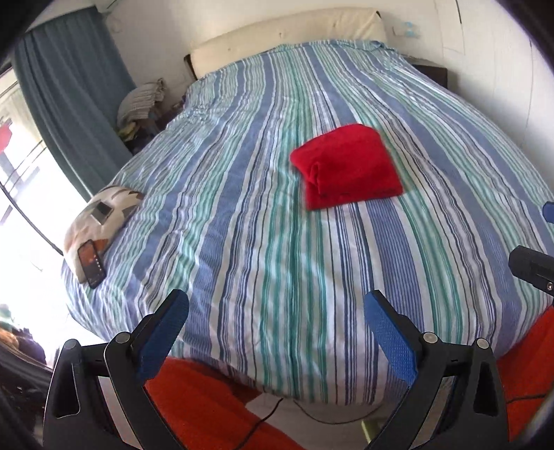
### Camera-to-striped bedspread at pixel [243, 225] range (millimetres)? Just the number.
408

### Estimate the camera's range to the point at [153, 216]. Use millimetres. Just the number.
534

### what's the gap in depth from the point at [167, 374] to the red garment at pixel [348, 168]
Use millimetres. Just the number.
178

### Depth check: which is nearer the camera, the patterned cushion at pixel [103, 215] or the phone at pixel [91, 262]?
phone

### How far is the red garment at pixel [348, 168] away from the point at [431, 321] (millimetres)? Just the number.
299

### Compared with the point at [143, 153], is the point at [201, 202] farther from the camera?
No.

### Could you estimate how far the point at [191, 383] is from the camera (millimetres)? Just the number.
211

